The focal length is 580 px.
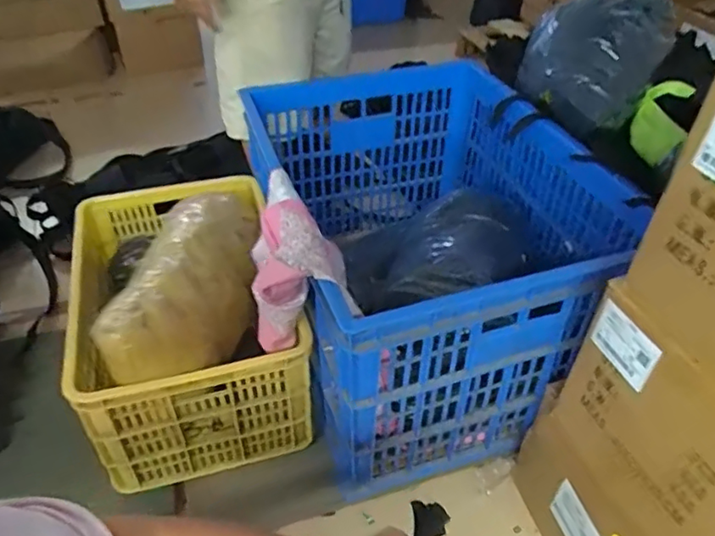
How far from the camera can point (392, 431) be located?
106.6 centimetres

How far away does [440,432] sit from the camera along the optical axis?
1127 millimetres

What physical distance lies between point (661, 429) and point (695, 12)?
230.3cm

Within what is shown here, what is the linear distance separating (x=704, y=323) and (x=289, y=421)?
0.760 meters

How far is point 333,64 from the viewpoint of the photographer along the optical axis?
65.91 inches

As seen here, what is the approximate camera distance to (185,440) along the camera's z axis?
1.086 m

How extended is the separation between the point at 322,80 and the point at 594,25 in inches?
25.11

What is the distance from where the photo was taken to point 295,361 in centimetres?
104.2

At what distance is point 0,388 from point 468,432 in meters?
1.045

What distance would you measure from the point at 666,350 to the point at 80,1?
2.449 m

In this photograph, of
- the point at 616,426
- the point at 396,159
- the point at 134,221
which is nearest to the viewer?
the point at 616,426

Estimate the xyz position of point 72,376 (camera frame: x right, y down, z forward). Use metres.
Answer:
(-0.481, 0.184, 0.977)

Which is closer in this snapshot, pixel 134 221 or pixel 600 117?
pixel 600 117

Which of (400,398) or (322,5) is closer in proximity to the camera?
(400,398)

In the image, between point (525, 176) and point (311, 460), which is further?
point (525, 176)

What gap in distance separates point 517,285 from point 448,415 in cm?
32.4

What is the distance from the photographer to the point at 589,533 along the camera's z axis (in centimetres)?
95.7

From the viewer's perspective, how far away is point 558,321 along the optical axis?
0.999 m

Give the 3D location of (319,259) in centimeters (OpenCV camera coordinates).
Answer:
(-6.1, -1.4, 92.1)

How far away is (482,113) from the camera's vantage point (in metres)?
1.614

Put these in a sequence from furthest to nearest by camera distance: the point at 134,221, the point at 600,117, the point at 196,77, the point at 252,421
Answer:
the point at 196,77 > the point at 134,221 > the point at 600,117 > the point at 252,421

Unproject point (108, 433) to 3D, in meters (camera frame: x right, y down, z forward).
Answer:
(-0.433, 0.288, 1.005)

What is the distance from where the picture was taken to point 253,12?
4.361 feet
